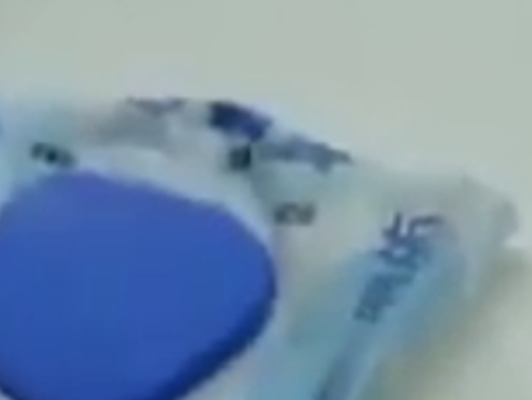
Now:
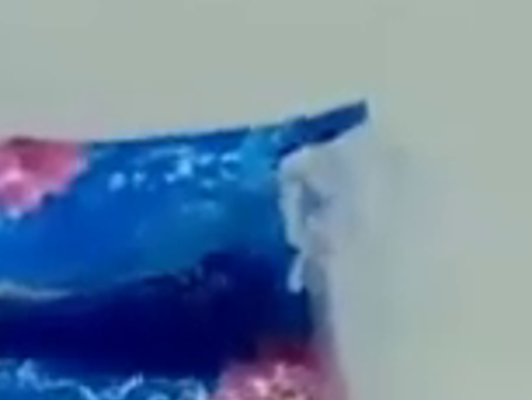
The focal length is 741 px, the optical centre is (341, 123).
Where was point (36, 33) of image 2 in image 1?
out of view
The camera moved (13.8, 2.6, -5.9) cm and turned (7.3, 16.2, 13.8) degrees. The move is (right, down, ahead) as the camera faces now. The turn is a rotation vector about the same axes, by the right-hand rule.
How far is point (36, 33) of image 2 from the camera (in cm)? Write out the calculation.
In image 1: out of view, so can't triangulate
Depth by eye ≈ 27.8 cm
